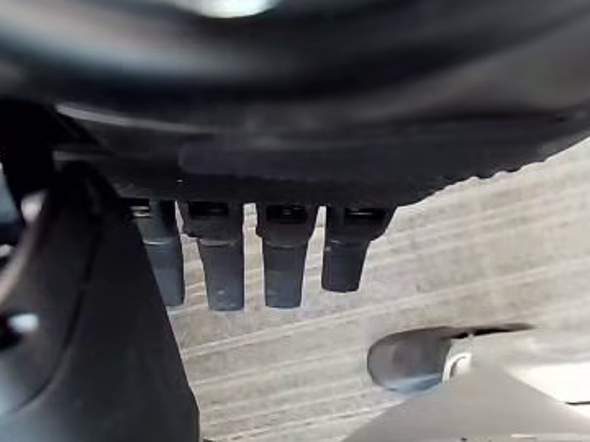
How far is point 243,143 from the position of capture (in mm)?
65

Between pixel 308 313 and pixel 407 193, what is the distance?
20.62 inches

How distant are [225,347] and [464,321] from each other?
0.294 meters

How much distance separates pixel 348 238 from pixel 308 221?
1.4cm

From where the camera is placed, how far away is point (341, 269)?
0.551 feet

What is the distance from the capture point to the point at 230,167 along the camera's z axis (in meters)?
0.072

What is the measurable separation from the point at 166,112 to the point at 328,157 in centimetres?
2.3

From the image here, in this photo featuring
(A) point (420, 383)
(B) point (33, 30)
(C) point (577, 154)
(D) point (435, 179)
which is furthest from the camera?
(C) point (577, 154)

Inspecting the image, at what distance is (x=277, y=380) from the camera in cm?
60.4

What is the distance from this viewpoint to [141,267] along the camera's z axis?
0.070 m

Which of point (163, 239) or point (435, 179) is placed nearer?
point (435, 179)

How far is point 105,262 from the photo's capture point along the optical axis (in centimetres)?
6.2

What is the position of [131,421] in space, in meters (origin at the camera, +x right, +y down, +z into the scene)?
(-0.021, 0.026, 0.061)

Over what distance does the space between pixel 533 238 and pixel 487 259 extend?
0.053 meters

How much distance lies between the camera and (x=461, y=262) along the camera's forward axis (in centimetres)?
56.9

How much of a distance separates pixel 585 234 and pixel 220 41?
1.945 feet

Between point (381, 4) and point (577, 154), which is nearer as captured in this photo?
point (381, 4)

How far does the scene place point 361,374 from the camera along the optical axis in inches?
22.84

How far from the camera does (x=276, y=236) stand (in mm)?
145

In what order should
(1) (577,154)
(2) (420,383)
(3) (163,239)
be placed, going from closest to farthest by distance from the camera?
(3) (163,239) < (2) (420,383) < (1) (577,154)

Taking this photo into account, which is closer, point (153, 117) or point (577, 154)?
point (153, 117)

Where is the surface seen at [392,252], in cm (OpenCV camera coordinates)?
(11.5, 3.9, 58.8)

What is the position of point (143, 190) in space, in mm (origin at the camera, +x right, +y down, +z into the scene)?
(-27, -5, 86)
